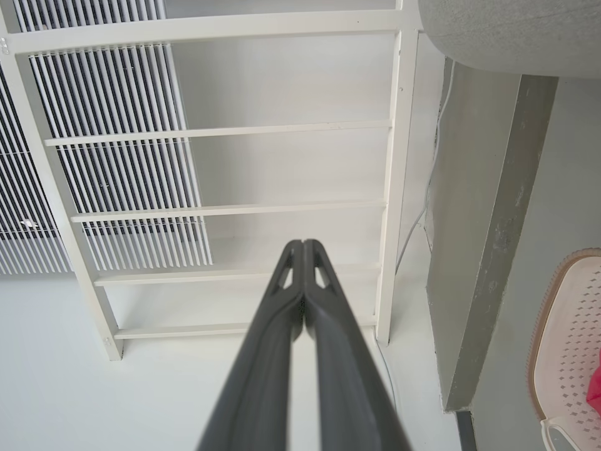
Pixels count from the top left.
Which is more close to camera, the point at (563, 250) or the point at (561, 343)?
the point at (561, 343)
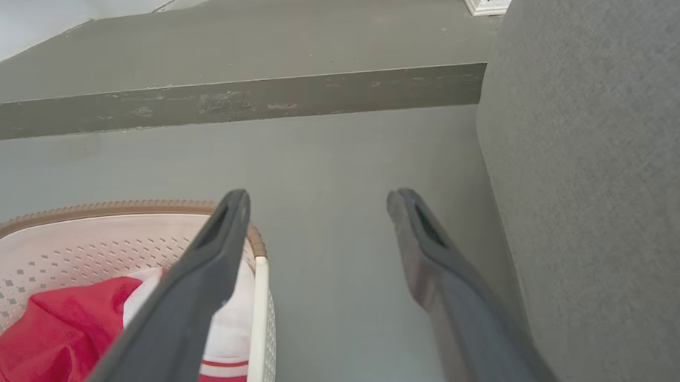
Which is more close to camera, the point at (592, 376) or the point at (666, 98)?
the point at (666, 98)
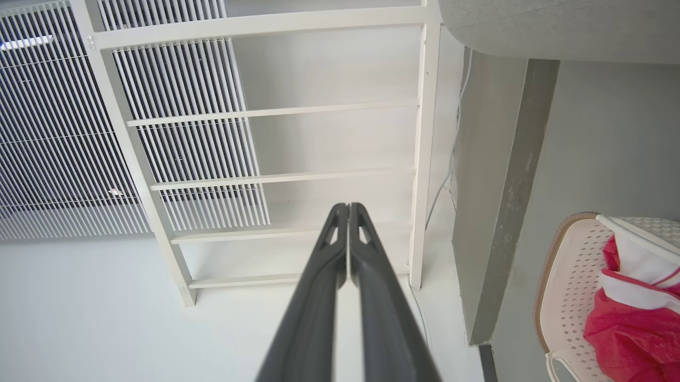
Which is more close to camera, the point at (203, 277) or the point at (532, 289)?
the point at (532, 289)
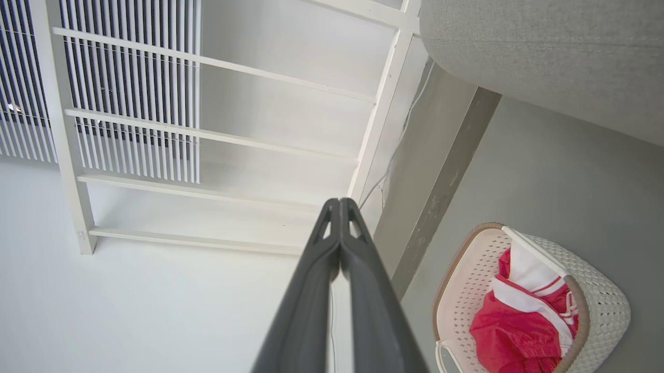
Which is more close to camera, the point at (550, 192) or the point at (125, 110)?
the point at (550, 192)
